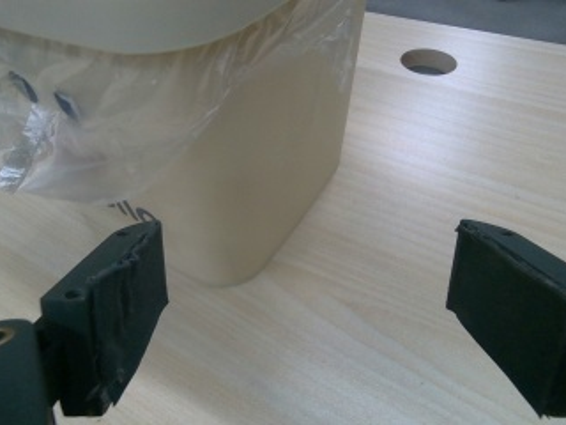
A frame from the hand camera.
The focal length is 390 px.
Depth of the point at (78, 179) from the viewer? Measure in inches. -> Looks like 5.6 in.
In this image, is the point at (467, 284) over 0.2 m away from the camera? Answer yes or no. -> no
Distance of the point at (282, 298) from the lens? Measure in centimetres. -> 20.3 cm.
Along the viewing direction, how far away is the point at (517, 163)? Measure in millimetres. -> The camera is 264 mm from the point at (517, 163).
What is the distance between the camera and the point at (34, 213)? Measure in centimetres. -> The point at (34, 213) sits about 24.8 cm away.
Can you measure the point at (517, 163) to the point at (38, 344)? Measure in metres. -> They're about 0.289 m apart.
